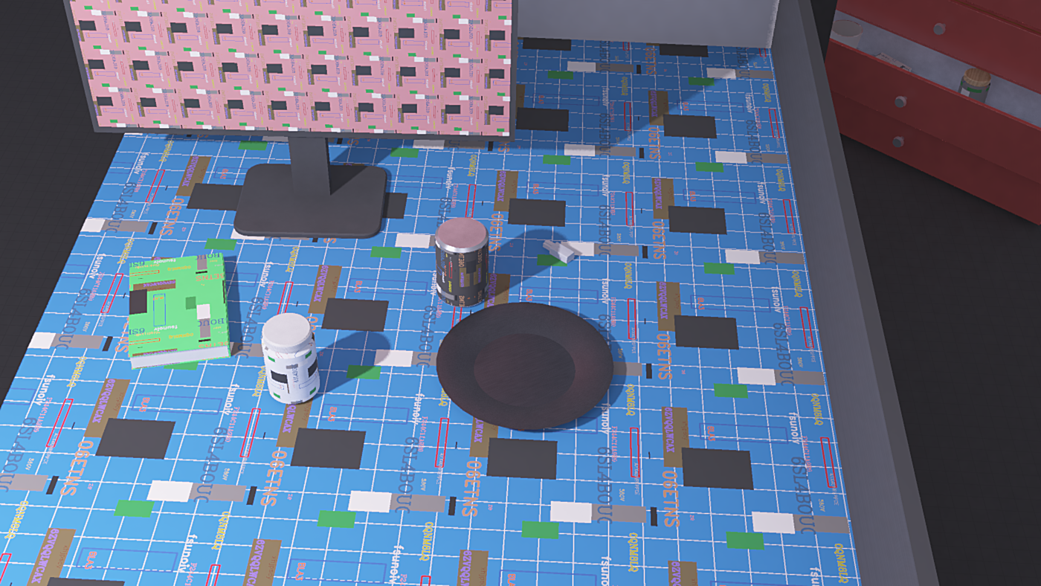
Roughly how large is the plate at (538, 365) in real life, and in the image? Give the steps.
True size ≈ 23.5 cm
Edges: (436, 365), (613, 365)
Apparent size = 613 − 436 = 177 px
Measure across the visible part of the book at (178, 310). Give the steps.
True size ≈ 13.2 cm
Edges: (128, 316), (227, 305)
Apparent size = √((227 − 128)² + (316 − 305)²) = 100 px
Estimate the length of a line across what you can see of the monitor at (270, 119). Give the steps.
True size ≈ 61.4 cm
Edges: (91, 119), (514, 119)
Apparent size = 514 − 91 = 423 px
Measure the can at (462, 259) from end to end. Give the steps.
True size ≈ 12.5 cm
Edges: (462, 217), (462, 306)
Apparent size = 306 − 217 = 89 px
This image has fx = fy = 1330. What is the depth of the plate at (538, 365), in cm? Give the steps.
Distance = focal length × true size ÷ apparent size = 1330 × 23.5 ÷ 177 = 176.6 cm
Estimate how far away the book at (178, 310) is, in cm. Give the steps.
Distance = focal length × true size ÷ apparent size = 1330 × 13.2 ÷ 100 = 175.6 cm
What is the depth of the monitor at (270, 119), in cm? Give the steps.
Distance = focal length × true size ÷ apparent size = 1330 × 61.4 ÷ 423 = 193.1 cm
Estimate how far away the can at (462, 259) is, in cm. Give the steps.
Distance = focal length × true size ÷ apparent size = 1330 × 12.5 ÷ 89 = 186.8 cm
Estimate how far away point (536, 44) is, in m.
2.377
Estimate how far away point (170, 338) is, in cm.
177.5
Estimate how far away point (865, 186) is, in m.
3.318
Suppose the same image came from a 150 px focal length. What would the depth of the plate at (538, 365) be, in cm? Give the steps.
Distance = focal length × true size ÷ apparent size = 150 × 23.5 ÷ 177 = 19.9 cm
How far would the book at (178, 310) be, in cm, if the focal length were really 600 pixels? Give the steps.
Distance = focal length × true size ÷ apparent size = 600 × 13.2 ÷ 100 = 79.2 cm
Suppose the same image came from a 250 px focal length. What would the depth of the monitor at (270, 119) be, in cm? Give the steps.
Distance = focal length × true size ÷ apparent size = 250 × 61.4 ÷ 423 = 36.3 cm
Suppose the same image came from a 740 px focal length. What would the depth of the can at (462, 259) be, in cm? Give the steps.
Distance = focal length × true size ÷ apparent size = 740 × 12.5 ÷ 89 = 103.9 cm
